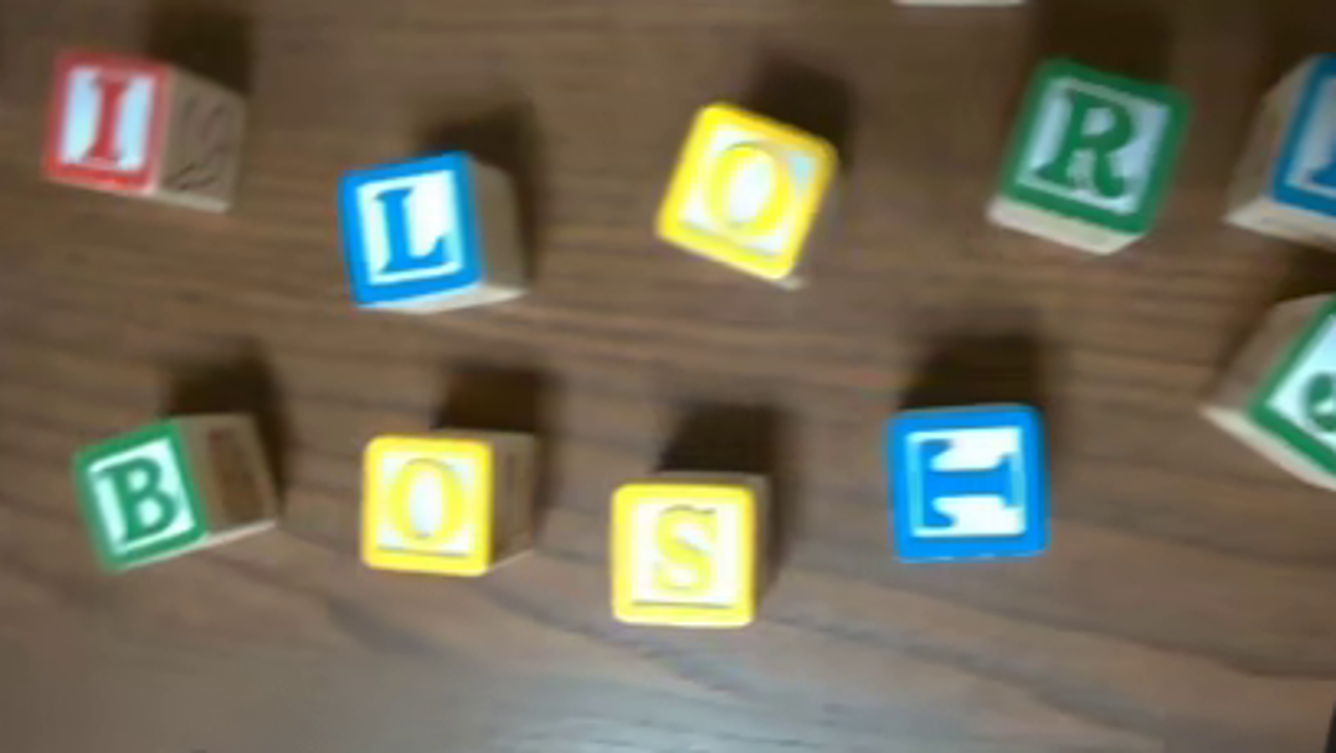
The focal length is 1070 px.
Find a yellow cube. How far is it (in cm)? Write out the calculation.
Position in the image: (744, 201)
Opposite edges: (679, 167), (820, 219)
Span in the image = √((820 - 679)² + (219 - 167)²) = 150 px
True span ≈ 3.2 cm
Depth = focal length × true span / span in the image = 1070 × 3.2 / 150 = 22.8 cm
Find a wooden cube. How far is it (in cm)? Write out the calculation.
Position in the image: (148, 126)
Opposite edges: (134, 193), (157, 64)
Span in the image = √((157 - 134)² + (193 - 64)²) = 131 px
True span ≈ 3.0 cm
Depth = focal length × true span / span in the image = 1070 × 3.0 / 131 = 24.5 cm
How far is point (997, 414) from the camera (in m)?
0.217
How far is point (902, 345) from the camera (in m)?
0.249
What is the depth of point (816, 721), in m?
0.256
